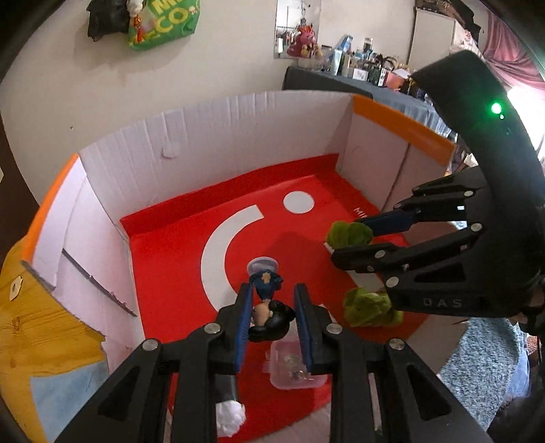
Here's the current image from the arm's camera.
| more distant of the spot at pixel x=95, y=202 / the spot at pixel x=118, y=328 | the spot at pixel x=95, y=202 |
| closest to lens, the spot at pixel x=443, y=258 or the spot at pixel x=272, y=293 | the spot at pixel x=443, y=258 |
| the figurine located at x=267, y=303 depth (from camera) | 11.1 cm |
